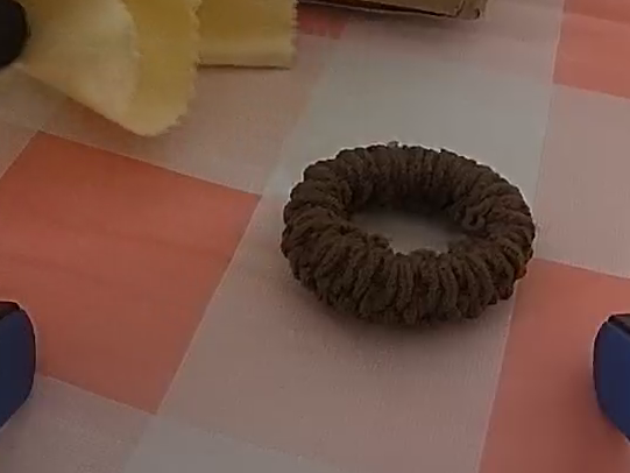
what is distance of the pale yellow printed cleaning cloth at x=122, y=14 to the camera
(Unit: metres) roughly 0.173 metres
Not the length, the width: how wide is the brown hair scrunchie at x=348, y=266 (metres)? roughly 0.046 metres
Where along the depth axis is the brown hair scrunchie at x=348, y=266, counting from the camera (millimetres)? roughly 152 millimetres
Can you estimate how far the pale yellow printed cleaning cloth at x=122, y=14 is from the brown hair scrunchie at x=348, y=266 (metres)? roughly 0.069 metres
